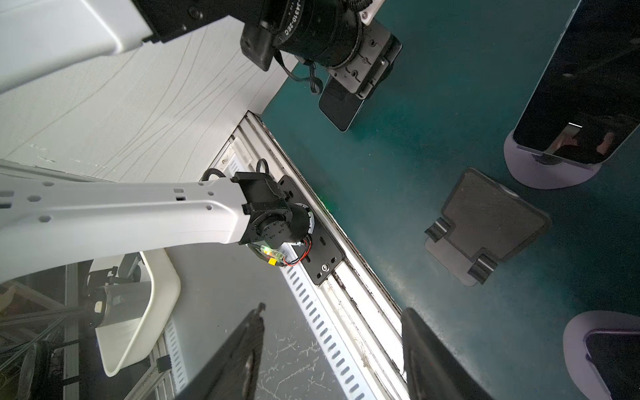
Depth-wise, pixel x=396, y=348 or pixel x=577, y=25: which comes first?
pixel x=577, y=25

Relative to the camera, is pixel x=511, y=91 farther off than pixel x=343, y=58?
yes

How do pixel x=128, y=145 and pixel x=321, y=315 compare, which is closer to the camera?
pixel x=321, y=315

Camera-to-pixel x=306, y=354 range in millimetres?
363

